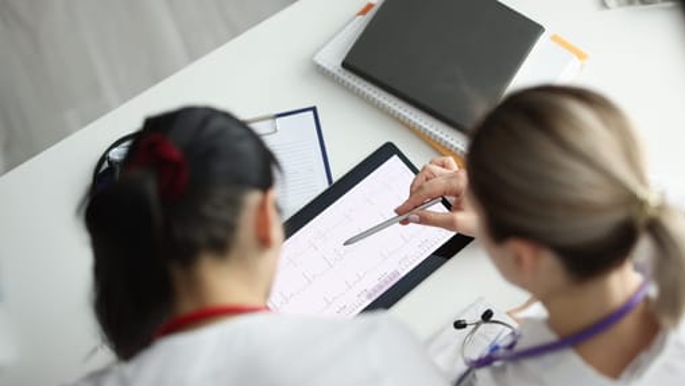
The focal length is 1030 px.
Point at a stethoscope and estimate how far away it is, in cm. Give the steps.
Position in the image: (531, 351)
Edge pixels: (455, 379), (647, 293)
Apparent span = √((647 − 455)² + (379 − 293)²) = 210 px
Actual span ≈ 27.5 cm
Distance from the camera = focal length × actual span ÷ apparent span = 1030 × 27.5 ÷ 210 = 134.9 cm
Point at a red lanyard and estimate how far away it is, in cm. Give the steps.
Position in the image: (204, 317)
Edge pixels: (154, 335), (266, 307)
Apparent span = √((266 − 154)² + (335 − 307)²) = 115 px
Actual span ≈ 13.7 cm
Distance from the camera = focal length × actual span ÷ apparent span = 1030 × 13.7 ÷ 115 = 122.7 cm
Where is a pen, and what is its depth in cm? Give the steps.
Position in the image: (390, 222)
Edge pixels: (344, 244), (440, 199)
Apparent span = √((440 − 344)² + (244 − 199)²) = 106 px
Actual span ≈ 15.8 cm
Distance from the camera = focal length × actual span ÷ apparent span = 1030 × 15.8 ÷ 106 = 153.5 cm
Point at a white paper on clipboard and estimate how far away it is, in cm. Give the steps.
Position in the image: (295, 155)
Edge pixels: (287, 112), (305, 204)
Apparent span = √((305 − 287)² + (204 − 112)²) = 94 px
Actual span ≈ 14.5 cm
Distance from the camera = focal length × actual span ÷ apparent span = 1030 × 14.5 ÷ 94 = 158.9 cm
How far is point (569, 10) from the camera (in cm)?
168.2
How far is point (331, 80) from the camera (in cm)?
163.9
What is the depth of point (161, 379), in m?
1.172
